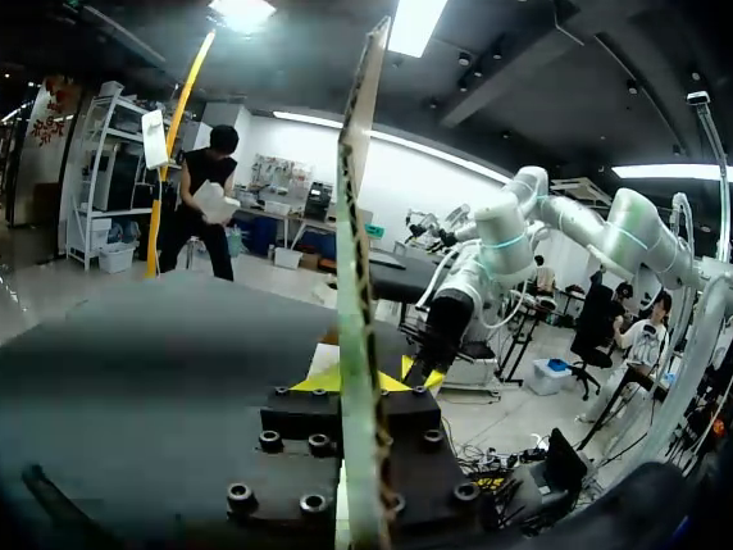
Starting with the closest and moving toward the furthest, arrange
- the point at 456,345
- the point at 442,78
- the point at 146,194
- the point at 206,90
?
the point at 456,345 → the point at 146,194 → the point at 442,78 → the point at 206,90

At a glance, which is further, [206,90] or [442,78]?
[206,90]

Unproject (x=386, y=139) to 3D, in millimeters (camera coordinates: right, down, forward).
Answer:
(382, -2446, 4450)

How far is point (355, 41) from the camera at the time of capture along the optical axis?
96.68 inches

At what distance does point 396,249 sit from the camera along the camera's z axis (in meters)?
4.448

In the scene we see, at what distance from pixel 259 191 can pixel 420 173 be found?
298.2 cm

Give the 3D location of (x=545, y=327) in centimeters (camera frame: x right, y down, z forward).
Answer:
(358.7, 107.1, 450.2)

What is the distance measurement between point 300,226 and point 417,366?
4.218 m

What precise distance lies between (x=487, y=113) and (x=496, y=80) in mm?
1575

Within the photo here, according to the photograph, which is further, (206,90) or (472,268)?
(206,90)

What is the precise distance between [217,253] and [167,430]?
5.454 ft

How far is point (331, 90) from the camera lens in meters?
3.966

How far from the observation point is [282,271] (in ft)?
12.321

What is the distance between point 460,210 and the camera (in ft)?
7.294

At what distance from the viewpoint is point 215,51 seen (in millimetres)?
2551

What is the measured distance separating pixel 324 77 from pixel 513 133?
11.337 feet

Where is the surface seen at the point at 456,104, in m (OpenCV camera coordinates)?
(1.347, -2.449, 3.208)

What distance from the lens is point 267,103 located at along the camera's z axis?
3901mm

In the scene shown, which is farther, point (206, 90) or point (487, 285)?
point (206, 90)

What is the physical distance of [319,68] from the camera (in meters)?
3.249

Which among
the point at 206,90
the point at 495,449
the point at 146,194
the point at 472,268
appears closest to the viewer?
the point at 472,268

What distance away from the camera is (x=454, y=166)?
476.3 centimetres

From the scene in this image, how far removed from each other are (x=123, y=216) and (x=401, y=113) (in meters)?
4.539
